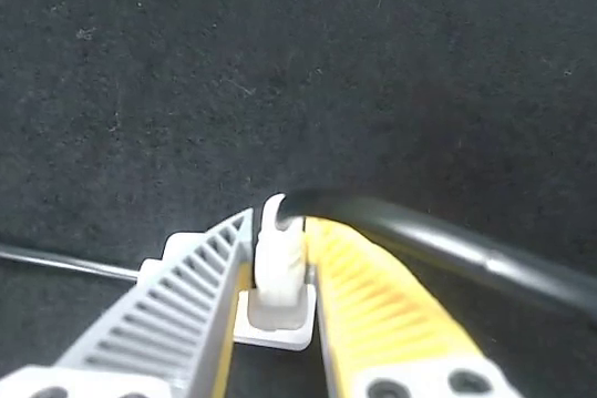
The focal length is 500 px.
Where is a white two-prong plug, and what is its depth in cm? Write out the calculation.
Location: (279, 275)
Opposite edges: (254, 261), (305, 262)
Span in the image = sqrt((305 - 254)**2 + (262 - 261)**2) = 51 px
Actual span ~ 1.2 cm
Distance from the camera = focal length * actual span / span in the image = 500 * 1.2 / 51 = 11.8 cm
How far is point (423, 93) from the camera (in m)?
0.214
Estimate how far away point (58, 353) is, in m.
0.153
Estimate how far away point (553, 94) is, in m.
0.224
